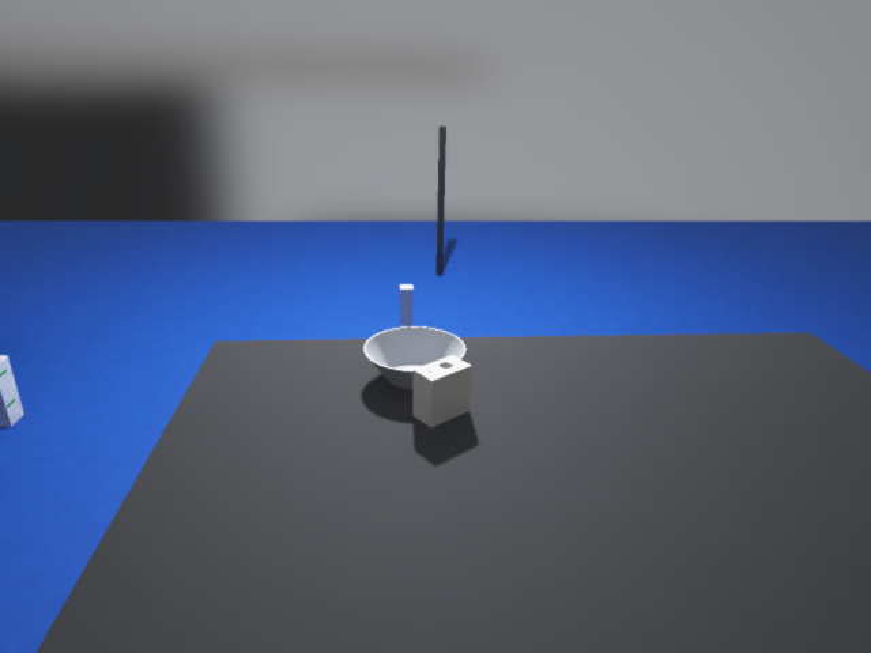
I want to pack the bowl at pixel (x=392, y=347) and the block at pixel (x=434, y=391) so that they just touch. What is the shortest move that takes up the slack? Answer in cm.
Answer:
1.1
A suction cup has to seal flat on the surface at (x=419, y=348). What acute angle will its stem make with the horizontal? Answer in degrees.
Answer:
37
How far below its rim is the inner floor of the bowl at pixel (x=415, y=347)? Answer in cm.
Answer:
4.9
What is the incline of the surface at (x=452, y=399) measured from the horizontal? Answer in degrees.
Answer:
90
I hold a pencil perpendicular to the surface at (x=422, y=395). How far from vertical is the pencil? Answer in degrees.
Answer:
90
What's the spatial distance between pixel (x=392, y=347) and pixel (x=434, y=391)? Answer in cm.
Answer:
21.0
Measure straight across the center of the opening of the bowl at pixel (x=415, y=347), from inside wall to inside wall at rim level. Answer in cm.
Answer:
15.7
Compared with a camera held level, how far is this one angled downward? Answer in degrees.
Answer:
24
